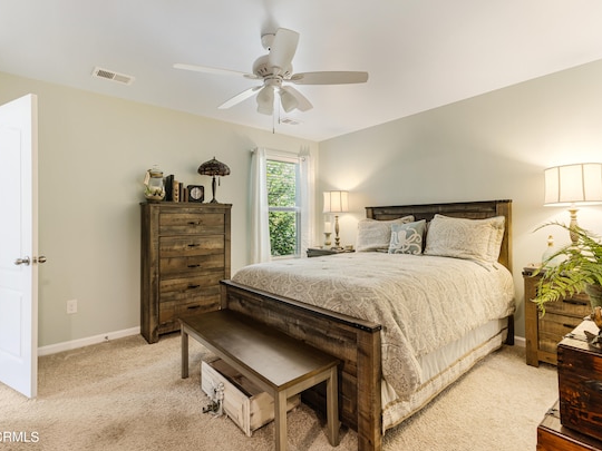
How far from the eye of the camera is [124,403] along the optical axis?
6.76 feet

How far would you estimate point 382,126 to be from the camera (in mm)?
4175

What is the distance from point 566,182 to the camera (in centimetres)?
246

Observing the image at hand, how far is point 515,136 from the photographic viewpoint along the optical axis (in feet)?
10.0

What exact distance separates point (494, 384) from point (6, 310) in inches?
140

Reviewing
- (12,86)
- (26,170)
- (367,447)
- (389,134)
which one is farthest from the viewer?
(389,134)

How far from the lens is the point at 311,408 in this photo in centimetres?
198

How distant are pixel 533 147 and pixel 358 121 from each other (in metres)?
1.94

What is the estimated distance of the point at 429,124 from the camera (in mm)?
3677

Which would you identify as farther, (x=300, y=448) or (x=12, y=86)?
(x=12, y=86)

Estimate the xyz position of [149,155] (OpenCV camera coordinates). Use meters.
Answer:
(-1.67, -0.78, 3.42)

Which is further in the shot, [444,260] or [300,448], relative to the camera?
[444,260]

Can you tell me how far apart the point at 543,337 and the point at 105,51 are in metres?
4.10

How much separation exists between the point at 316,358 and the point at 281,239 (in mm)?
3112

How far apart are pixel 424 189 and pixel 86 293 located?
3806 millimetres

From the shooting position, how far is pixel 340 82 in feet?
7.03

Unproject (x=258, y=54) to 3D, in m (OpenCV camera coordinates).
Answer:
(-0.34, -1.34, 2.41)

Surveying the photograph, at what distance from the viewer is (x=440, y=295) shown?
6.75 feet

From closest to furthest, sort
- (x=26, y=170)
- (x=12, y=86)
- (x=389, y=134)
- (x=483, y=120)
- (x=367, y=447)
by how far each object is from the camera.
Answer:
(x=367, y=447), (x=26, y=170), (x=12, y=86), (x=483, y=120), (x=389, y=134)

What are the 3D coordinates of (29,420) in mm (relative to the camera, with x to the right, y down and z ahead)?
(-1641, 1176, 1882)

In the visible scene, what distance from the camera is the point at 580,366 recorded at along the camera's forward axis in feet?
2.92

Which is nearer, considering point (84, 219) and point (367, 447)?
point (367, 447)

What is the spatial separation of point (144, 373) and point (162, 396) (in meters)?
0.44
